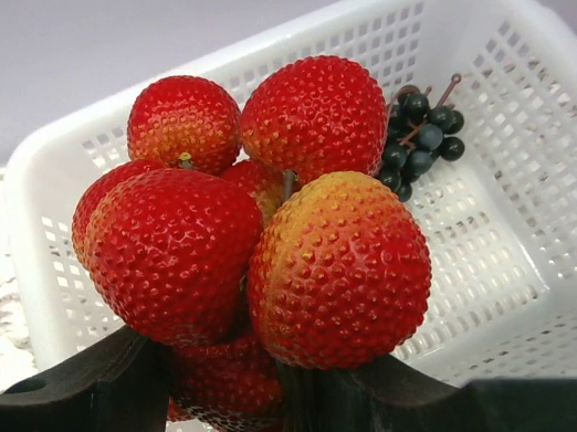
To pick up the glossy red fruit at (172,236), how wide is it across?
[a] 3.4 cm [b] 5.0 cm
[a]
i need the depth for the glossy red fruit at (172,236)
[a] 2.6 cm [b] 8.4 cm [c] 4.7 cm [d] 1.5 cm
[b]
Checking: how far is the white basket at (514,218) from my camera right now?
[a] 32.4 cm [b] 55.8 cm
[a]
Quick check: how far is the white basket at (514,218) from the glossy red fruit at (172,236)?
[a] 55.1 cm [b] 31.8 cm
[b]
